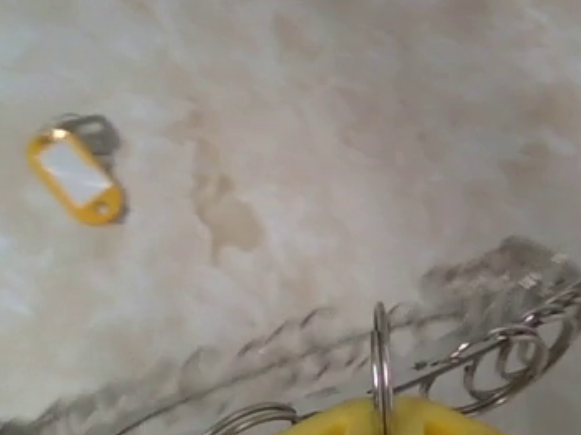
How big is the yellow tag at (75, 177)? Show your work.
Real size ~ 4.9 cm
Endpoints: (40, 135), (112, 221)
Size in the image = sqrt((112 - 40)**2 + (221 - 135)**2) = 112 px
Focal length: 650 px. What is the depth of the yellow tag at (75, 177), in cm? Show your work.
Depth = focal length * real size / size in the image = 650 * 4.9 / 112 = 28.4 cm
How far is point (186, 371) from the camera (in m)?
0.26
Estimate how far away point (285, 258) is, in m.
0.30
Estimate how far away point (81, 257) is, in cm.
26.8
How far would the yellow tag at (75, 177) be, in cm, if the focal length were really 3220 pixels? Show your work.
Depth = focal length * real size / size in the image = 3220 * 4.9 / 112 = 140.9 cm
